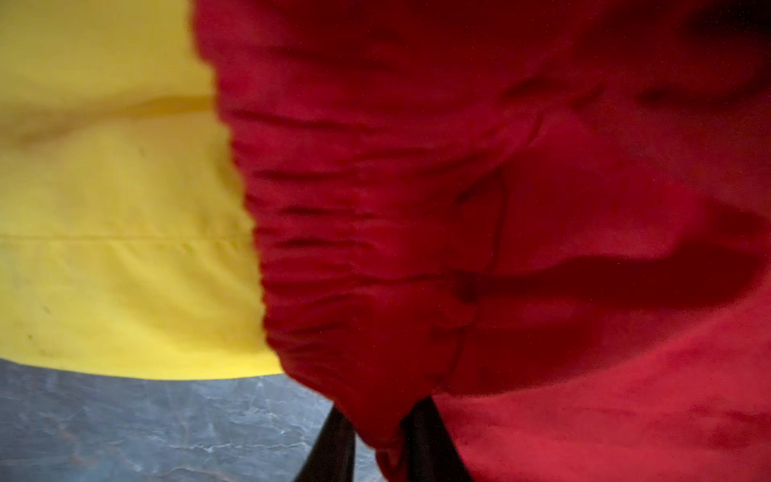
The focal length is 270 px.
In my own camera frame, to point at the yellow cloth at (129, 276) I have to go up.
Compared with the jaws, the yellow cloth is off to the left.
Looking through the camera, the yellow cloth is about 87 millimeters away.
